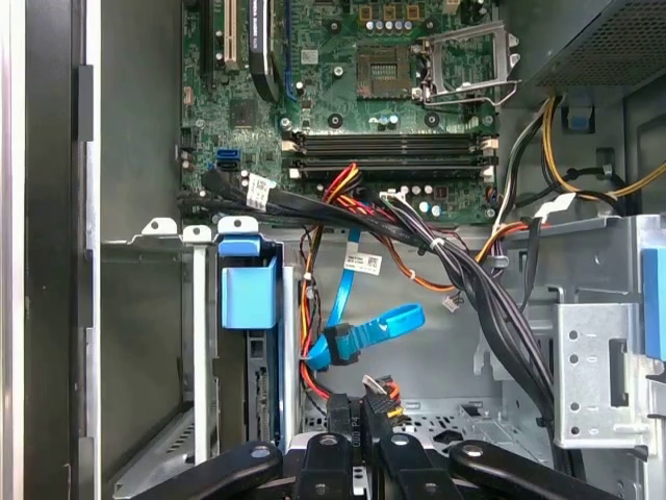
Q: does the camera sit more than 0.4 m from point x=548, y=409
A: No
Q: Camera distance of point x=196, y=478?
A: 9.3 cm
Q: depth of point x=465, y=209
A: 31.9 cm
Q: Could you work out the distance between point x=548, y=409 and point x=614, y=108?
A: 26.3 cm
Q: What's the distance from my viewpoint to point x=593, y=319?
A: 17.2 cm
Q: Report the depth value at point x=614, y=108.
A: 32.9 cm
